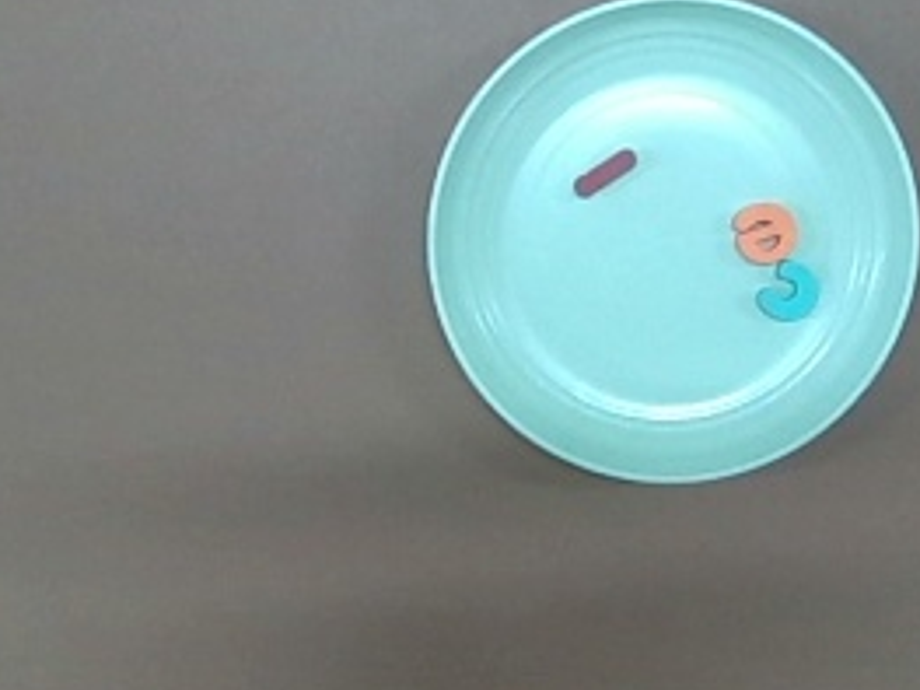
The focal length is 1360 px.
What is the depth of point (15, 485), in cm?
59.7
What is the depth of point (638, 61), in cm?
55.0
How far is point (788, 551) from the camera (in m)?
0.591
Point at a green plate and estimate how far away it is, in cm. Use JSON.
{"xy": [613, 320], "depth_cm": 57.0}
